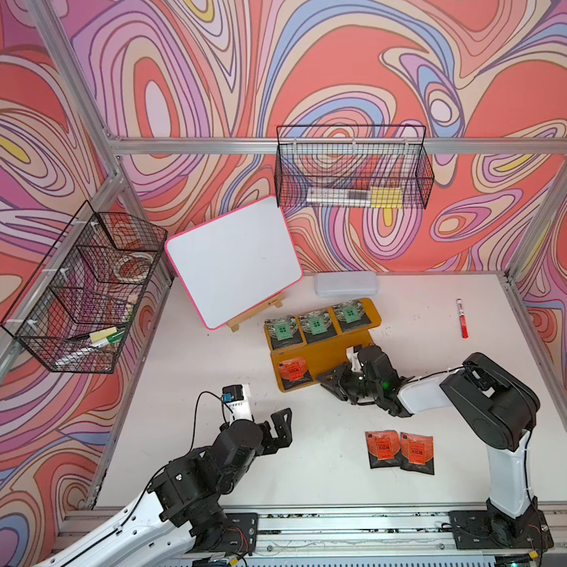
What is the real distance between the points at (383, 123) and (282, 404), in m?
0.757
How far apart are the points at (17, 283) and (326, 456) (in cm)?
71.8
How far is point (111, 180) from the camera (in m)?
0.932
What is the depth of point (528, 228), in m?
1.135
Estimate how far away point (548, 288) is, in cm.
107.5
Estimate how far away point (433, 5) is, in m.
0.730
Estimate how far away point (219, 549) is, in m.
0.725
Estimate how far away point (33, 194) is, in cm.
69.2
